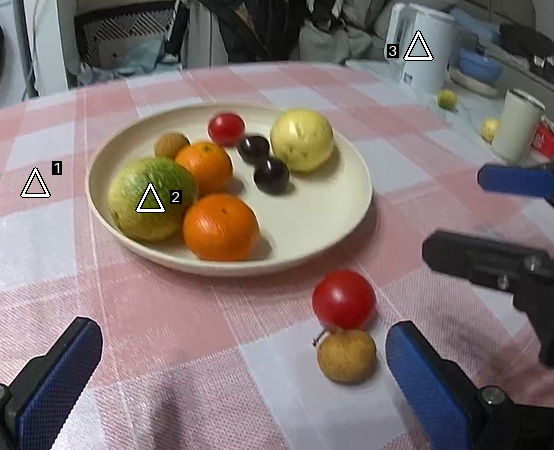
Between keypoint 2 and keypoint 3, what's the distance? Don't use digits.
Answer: eight hundred fifteen millimetres
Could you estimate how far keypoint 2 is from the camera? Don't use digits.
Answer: one hundred sixty-six millimetres
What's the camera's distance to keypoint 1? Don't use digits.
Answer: two hundred twenty-nine millimetres
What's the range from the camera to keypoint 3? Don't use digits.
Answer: seven hundred fourteen millimetres
